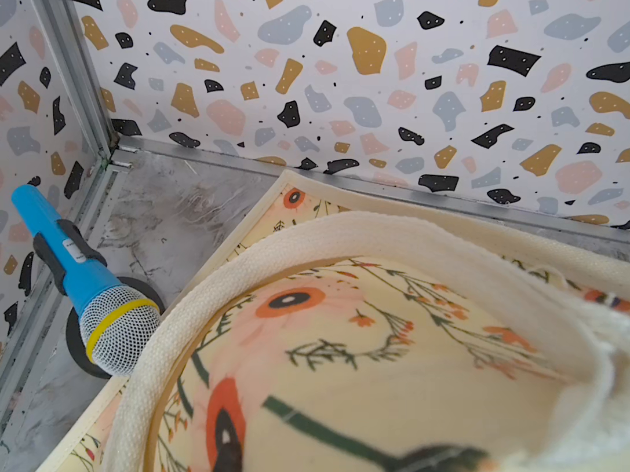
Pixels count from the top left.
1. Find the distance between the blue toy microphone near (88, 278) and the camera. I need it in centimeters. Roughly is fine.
Approximately 24 centimeters.
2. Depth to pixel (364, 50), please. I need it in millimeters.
Approximately 467 millimeters.
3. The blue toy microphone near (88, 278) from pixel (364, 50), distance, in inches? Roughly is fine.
Approximately 15 inches.
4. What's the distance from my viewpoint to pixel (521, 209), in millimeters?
Approximately 663 millimeters.
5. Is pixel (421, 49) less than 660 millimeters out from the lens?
Yep.
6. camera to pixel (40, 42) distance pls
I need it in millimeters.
Approximately 416 millimeters.
